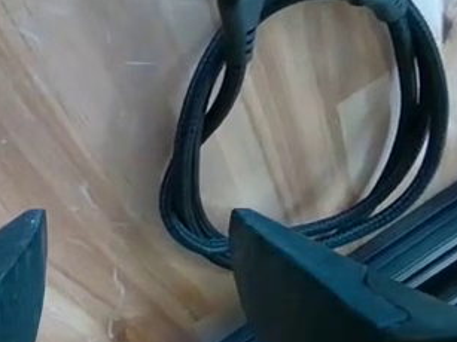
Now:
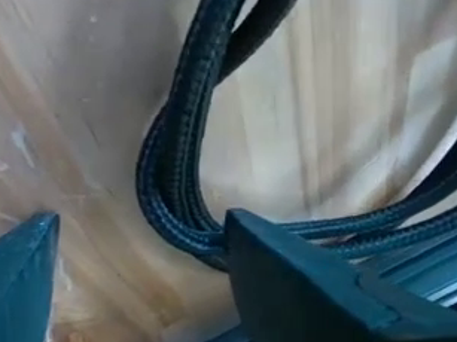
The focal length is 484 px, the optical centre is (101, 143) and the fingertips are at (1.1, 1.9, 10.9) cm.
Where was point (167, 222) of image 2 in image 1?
[184, 233]
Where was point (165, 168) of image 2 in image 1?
[177, 198]
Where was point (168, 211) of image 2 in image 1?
[184, 226]
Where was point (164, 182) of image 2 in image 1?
[178, 207]
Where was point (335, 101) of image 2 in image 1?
[289, 142]
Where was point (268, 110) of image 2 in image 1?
[242, 154]
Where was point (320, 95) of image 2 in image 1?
[277, 139]
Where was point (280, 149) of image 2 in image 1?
[256, 178]
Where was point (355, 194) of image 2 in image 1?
[323, 203]
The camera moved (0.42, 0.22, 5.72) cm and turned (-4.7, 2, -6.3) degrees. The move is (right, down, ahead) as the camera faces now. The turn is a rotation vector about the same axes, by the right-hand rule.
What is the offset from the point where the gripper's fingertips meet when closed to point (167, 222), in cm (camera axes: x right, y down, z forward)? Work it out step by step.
In image 1: (184, 233)
Lens distortion: small, but the point shifts too little to triangulate reliably
Depth ≈ 11.0 cm
Right of the camera = (x − centre x) × depth ÷ focal length = (167 − 101) × 11.0 ÷ 484 = 1.5 cm
Down from the camera = (y − centre y) × depth ÷ focal length = (222 − 143) × 11.0 ÷ 484 = 1.8 cm
From the fingertips = (right, down, depth) − fingertips = (1.5, 1.8, 11.0) − (1.1, 1.9, 10.9) = (0.4, -0.1, 0.1) cm
Between the fingers? yes
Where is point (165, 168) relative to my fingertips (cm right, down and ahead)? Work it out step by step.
In image 1: (177, 198)
Lens distortion: small, but the point shifts too little to triangulate reliably
Depth ≈ 10.1 cm
Right of the camera = (x − centre x) × depth ÷ focal length = (165 − 101) × 10.1 ÷ 484 = 1.3 cm
Down from the camera = (y − centre y) × depth ÷ focal length = (168 − 143) × 10.1 ÷ 484 = 0.5 cm
From the fingertips = (right, down, depth) − fingertips = (1.3, 0.5, 10.1) − (1.1, 1.9, 10.9) = (0.2, -1.4, -0.8) cm
Between the fingers? maybe
